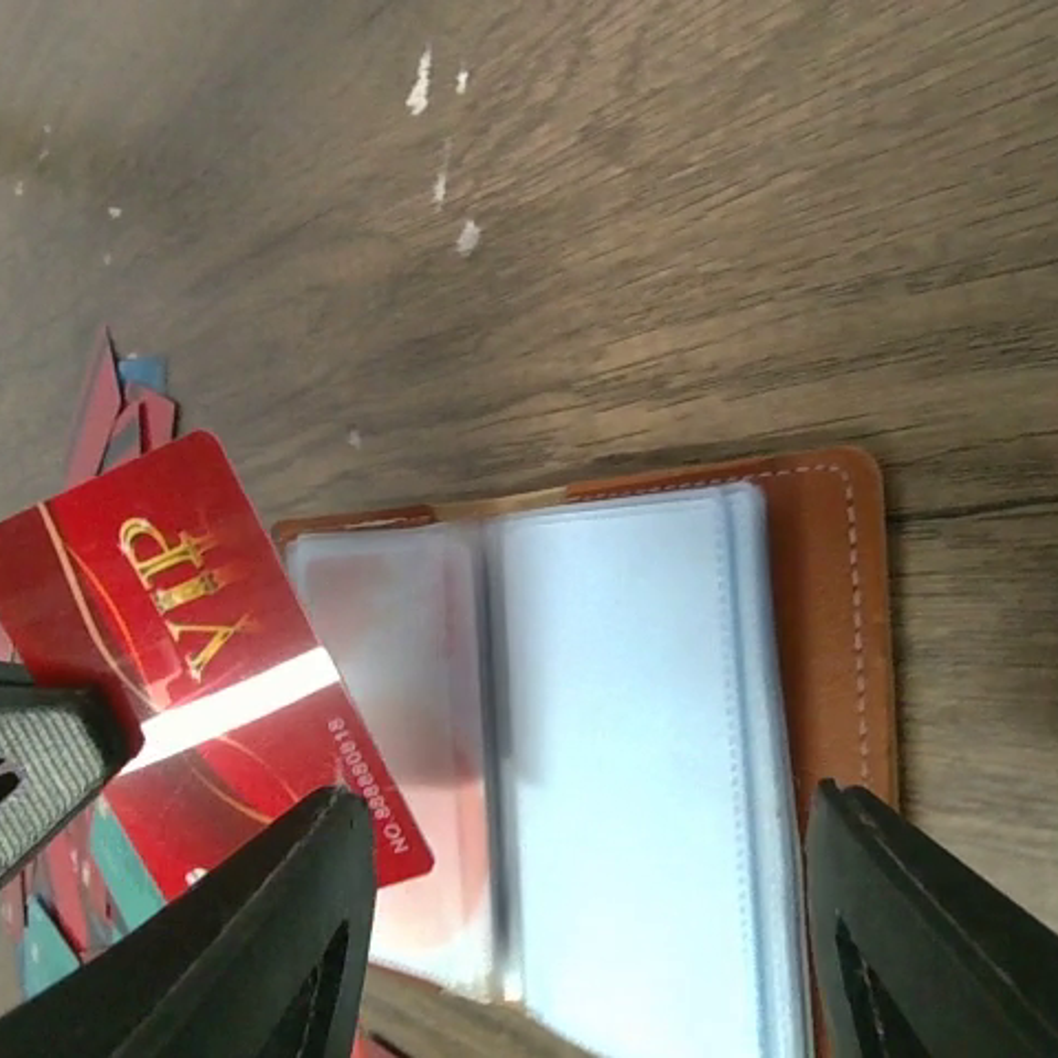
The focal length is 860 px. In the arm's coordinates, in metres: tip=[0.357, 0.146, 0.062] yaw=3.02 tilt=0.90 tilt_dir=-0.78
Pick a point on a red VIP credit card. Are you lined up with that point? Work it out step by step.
Red VIP credit card: at (135, 585)
Where the gripper would land if lowered vertically: (788, 781)
Error right in the picture ~ -0.088 m
Error up in the picture ~ 0.028 m
Picture right, in the arm's axes = (cos(yaw), sin(yaw)) = (cos(3.02), sin(3.02)) = (-0.993, 0.121)
Picture up, in the arm's axes = (-sin(yaw), cos(yaw)) = (-0.121, -0.993)
Move = error right * picture right + error up * picture up = -0.088 * (-0.993, 0.121) + 0.028 * (-0.121, -0.993) = (0.084, -0.038) m
Target = tip + move = (0.357, 0.146) + (0.084, -0.038) = (0.441, 0.108) m
Length of the move = sqrt(0.084**2 + (-0.038)**2) = 0.092 m
Lined up (within 0.02 m)? 0.092 >= 0.02, so no
